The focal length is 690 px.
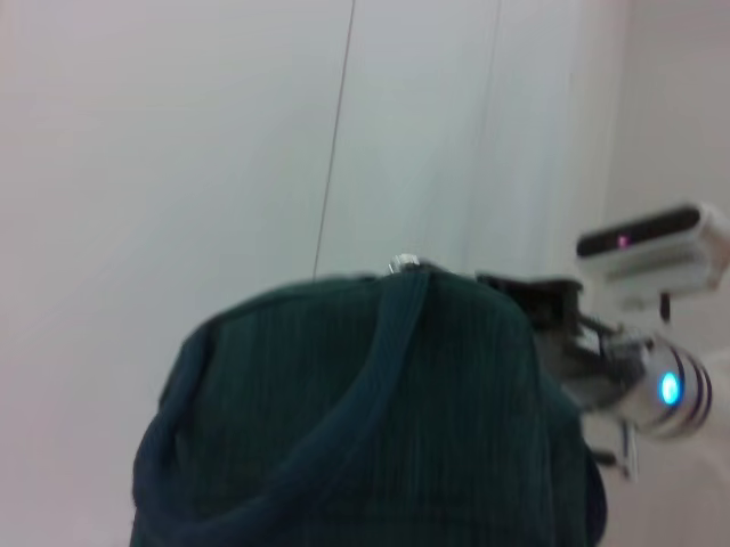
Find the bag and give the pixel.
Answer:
(378, 433)

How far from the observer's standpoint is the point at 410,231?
36.34 inches

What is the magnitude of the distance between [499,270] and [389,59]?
0.478 m

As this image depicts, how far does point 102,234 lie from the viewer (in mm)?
531

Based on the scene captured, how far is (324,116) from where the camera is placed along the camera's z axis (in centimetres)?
74.6

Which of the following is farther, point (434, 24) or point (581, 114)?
point (581, 114)

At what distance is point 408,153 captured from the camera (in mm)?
901

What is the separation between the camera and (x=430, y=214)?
3.175ft

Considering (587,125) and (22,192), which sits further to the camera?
(587,125)

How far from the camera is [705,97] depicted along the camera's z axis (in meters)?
1.704

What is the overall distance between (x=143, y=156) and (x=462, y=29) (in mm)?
600

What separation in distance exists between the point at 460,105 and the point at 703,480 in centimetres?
112.8

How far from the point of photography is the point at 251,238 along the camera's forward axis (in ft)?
2.192

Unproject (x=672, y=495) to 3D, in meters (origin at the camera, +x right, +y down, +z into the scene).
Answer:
(0.728, 0.507, 1.626)

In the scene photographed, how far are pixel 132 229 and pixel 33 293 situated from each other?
0.094 metres

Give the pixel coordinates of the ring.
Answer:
[404,264]

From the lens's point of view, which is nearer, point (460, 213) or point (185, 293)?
point (185, 293)

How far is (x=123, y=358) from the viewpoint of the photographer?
55.8cm

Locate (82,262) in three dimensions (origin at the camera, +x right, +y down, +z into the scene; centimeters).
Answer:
(-20.4, -1.1, 52.0)
